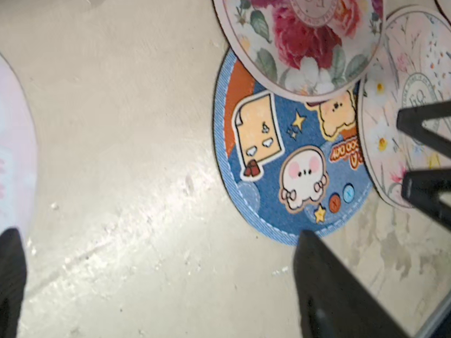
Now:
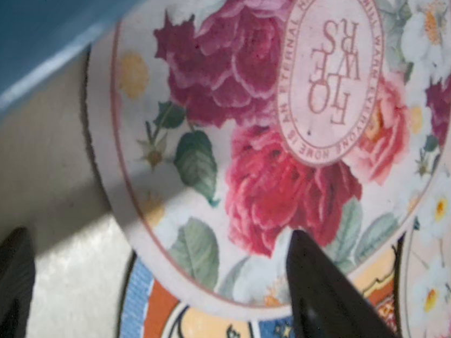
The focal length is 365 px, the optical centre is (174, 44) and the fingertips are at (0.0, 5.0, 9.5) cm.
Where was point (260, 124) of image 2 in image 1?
[283, 6]
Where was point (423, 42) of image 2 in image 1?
out of view
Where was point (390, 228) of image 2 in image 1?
[363, 63]
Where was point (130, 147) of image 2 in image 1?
[232, 17]
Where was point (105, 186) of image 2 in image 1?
[225, 31]
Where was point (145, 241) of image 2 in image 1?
[244, 56]
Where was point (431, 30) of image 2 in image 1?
out of view
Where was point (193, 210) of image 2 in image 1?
[261, 44]
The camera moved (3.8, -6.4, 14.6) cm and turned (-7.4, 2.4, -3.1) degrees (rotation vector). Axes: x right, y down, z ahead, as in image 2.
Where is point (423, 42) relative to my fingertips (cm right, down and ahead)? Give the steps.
In image 1: out of view, so can't triangulate
Depth by eye ≈ 16.5 cm
Right of the camera = (x − centre x) × depth / focal length = (423 − 174) × 16.5 / 365 = 11.3 cm
Down from the camera = (y − centre y) × depth / focal length = (42 − 44) × 16.5 / 365 = -0.1 cm
From the fingertips = (right, down, depth) − fingertips = (11.3, -0.1, 16.5) − (0.0, 5.0, 9.5) = (11.3, -5.1, 7.0) cm
Would closing now pinch that exact spot? no
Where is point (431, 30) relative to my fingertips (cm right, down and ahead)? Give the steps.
In image 1: out of view, so can't triangulate
Depth by eye ≈ 16.7 cm
Right of the camera = (x − centre x) × depth / focal length = (431 − 174) × 16.7 / 365 = 11.8 cm
Down from the camera = (y − centre y) × depth / focal length = (30 − 44) × 16.7 / 365 = -0.6 cm
From the fingertips = (right, down, depth) − fingertips = (11.8, -0.6, 16.7) − (0.0, 5.0, 9.5) = (11.8, -5.6, 7.2) cm
Would closing now pinch that exact spot? no
